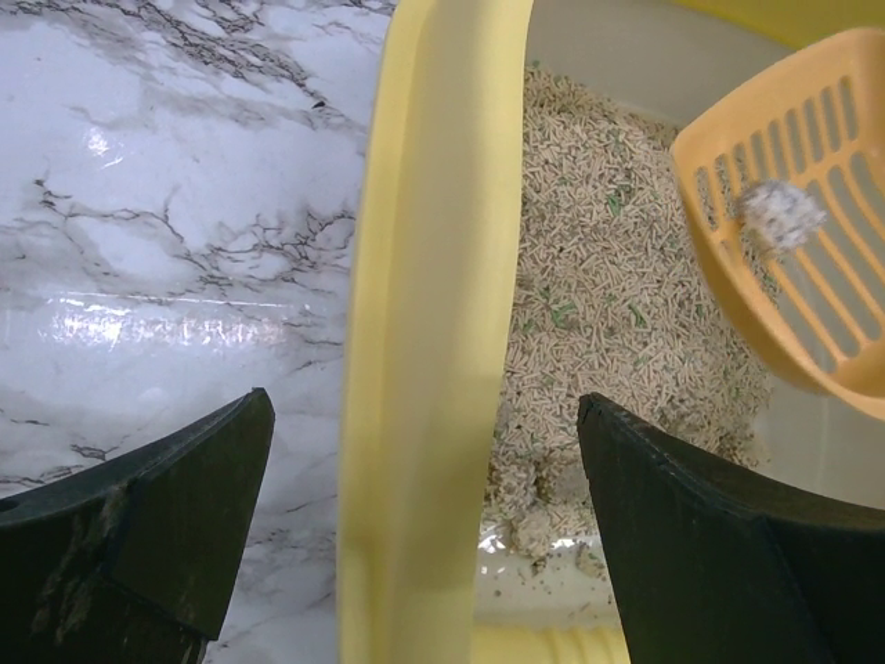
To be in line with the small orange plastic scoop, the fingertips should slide 128 millimeters to the right.
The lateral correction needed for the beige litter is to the right.
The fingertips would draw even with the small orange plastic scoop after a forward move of 90 millimeters.
